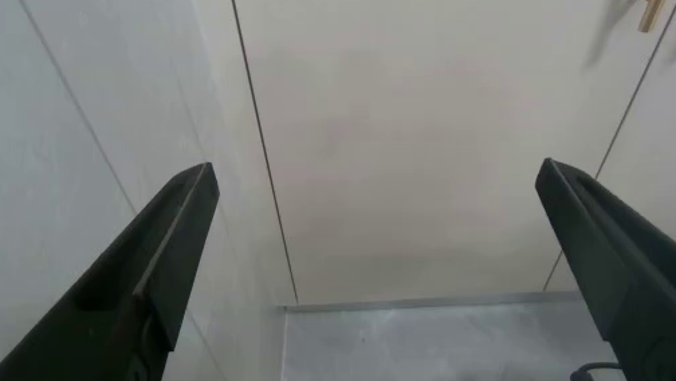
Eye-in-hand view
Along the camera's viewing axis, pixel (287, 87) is 561 mm out.
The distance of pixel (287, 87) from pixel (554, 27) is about 333 mm.
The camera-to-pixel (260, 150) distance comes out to 624 mm.
